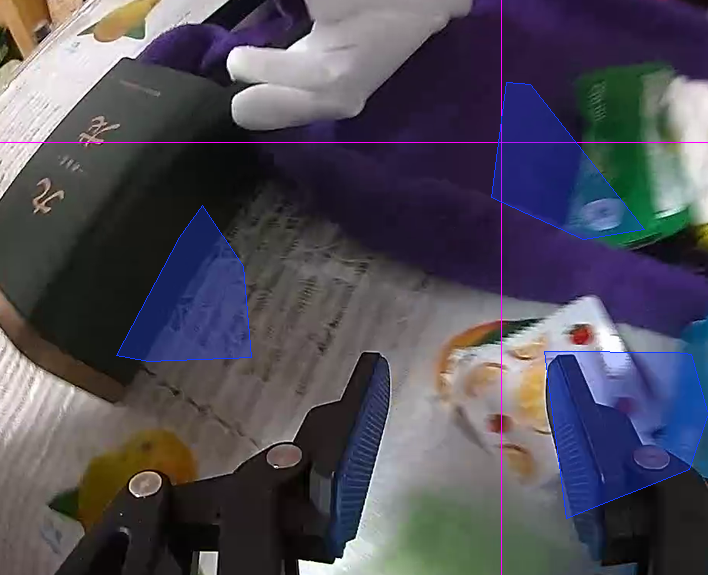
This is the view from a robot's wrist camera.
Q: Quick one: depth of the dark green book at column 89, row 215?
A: 14.3 cm
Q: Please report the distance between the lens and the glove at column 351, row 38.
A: 18.7 cm
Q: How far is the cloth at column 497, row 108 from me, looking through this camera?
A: 21.5 cm
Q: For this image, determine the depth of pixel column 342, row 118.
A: 19.8 cm
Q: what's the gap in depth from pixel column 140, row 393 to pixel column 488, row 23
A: 6.4 cm
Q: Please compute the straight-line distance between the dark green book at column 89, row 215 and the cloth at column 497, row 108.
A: 18.9 cm
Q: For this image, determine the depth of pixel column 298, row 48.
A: 18.7 cm
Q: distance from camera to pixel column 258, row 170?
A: 19.9 cm
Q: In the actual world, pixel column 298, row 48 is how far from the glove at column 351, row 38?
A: 2.4 cm
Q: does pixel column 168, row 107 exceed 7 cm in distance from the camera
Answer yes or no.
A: yes
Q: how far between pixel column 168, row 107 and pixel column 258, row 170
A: 5.1 cm
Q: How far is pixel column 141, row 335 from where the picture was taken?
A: 17.5 cm
